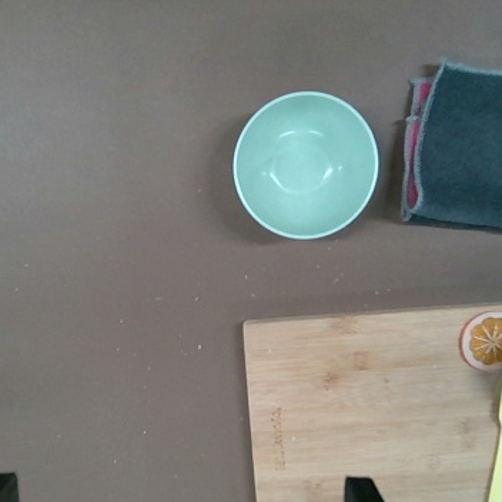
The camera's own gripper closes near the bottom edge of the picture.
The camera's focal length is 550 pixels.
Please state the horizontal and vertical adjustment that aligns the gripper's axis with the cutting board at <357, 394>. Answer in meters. 0.144 to the right / 0.085 down
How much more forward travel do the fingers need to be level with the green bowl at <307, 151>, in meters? 0.343
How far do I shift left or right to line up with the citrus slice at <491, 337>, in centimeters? 26.4 to the right
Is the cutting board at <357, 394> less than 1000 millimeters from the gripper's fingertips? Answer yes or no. yes
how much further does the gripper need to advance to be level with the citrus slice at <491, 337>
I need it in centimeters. 34.6
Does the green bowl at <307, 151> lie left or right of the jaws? right
